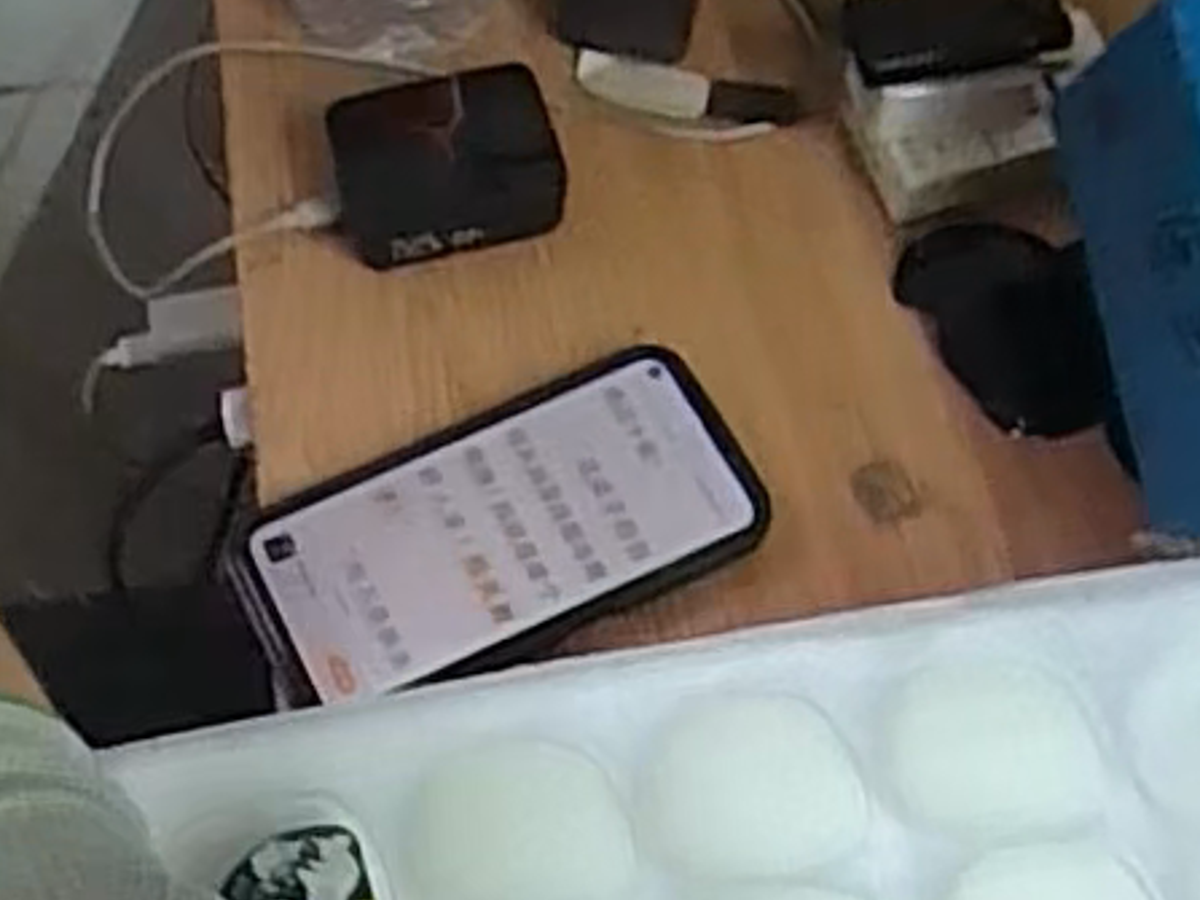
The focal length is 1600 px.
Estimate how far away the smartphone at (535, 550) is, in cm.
51.3
